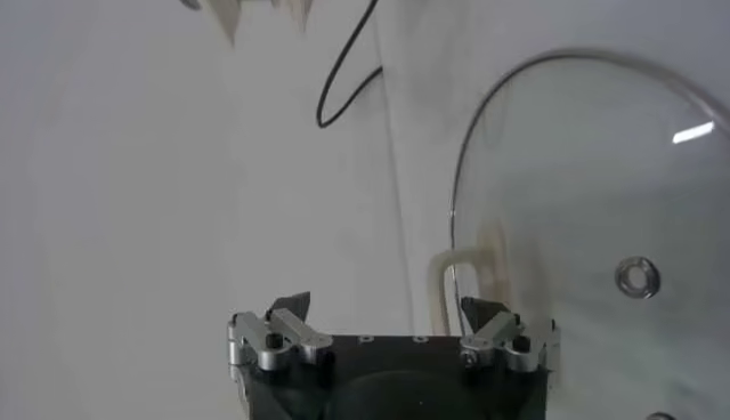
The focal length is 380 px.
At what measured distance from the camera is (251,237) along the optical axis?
1.867 feet

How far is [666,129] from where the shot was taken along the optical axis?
15.1 centimetres

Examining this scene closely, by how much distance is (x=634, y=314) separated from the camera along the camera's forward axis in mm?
174

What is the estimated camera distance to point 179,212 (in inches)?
22.00

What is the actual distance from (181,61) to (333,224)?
0.340 m

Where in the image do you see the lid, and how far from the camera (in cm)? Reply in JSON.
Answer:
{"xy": [593, 228], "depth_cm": 19.1}

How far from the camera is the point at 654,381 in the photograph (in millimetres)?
169

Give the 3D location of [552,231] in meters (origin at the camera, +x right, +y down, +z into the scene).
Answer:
(0.110, 0.012, 0.221)

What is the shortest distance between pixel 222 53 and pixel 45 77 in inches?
10.00

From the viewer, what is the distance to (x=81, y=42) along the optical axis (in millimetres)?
548

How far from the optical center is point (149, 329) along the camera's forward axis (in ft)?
1.808

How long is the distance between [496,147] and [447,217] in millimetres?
128

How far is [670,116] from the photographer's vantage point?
14.8 centimetres

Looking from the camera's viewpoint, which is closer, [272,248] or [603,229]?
[603,229]

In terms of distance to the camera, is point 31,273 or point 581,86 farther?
point 31,273

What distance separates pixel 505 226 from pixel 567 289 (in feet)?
0.222

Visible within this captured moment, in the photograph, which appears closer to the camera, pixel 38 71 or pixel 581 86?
pixel 581 86

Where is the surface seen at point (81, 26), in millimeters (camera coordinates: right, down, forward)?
(-422, -272, 549)
